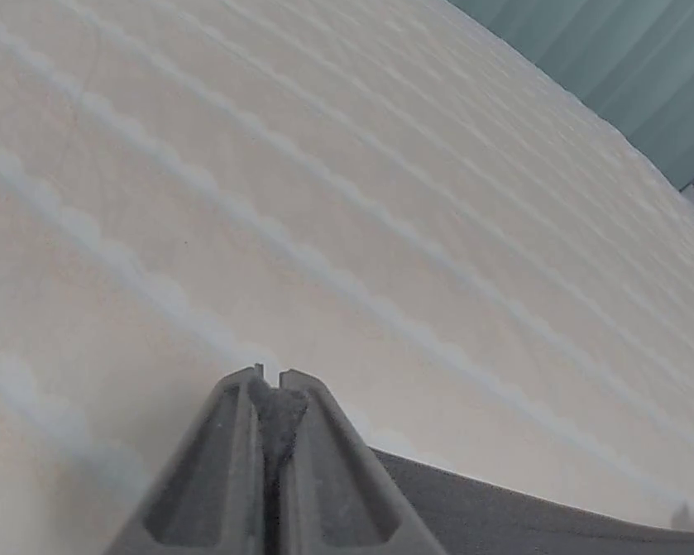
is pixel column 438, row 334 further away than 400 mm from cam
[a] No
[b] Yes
[a] No
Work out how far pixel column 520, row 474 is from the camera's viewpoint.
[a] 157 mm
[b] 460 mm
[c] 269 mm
[c] 269 mm
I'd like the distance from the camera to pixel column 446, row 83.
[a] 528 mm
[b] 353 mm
[a] 528 mm
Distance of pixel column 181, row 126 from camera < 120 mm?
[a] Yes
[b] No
[b] No
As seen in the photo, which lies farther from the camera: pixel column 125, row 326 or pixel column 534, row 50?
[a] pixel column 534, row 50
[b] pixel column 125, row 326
[a] pixel column 534, row 50
